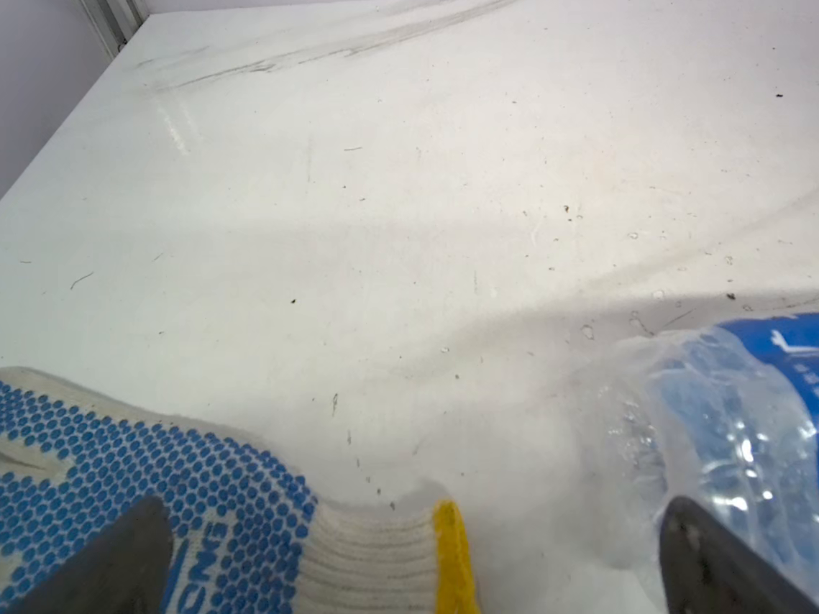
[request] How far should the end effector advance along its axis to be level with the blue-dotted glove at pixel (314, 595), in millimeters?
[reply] 18 millimeters
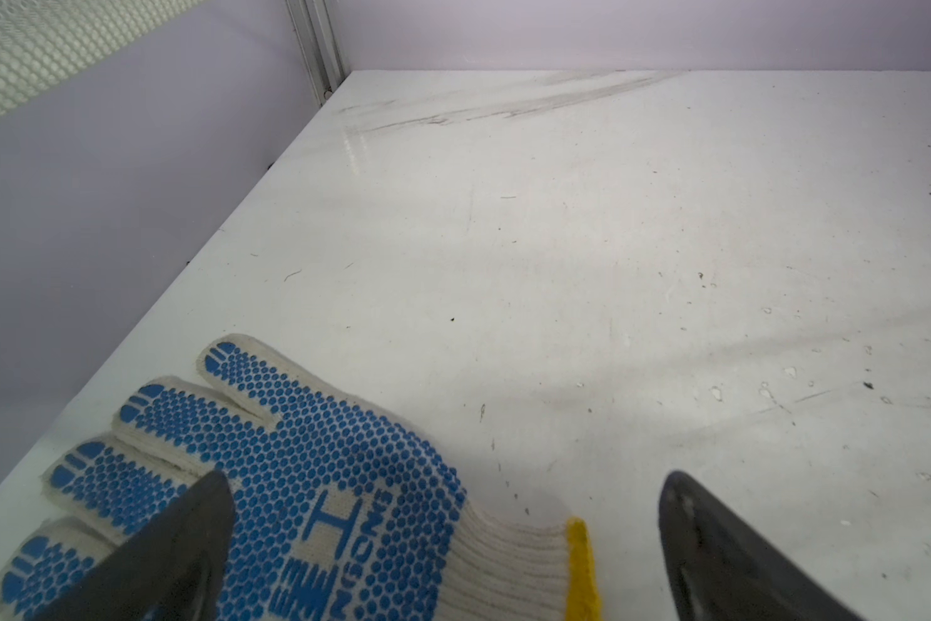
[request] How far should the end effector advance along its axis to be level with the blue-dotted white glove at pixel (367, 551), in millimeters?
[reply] 28 millimeters
